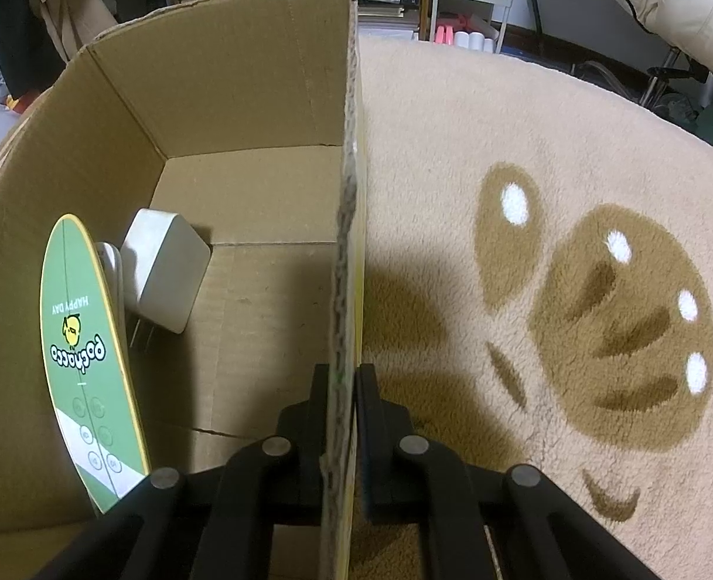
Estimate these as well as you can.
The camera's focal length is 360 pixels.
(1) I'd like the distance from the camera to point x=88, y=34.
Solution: 61 cm
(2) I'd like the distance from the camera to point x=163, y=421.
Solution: 16 cm
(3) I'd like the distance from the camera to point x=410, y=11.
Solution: 75 cm
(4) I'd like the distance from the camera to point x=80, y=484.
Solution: 13 cm
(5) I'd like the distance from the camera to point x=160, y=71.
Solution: 15 cm
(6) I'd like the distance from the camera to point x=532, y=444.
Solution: 15 cm
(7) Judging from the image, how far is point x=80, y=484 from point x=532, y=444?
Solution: 23 cm
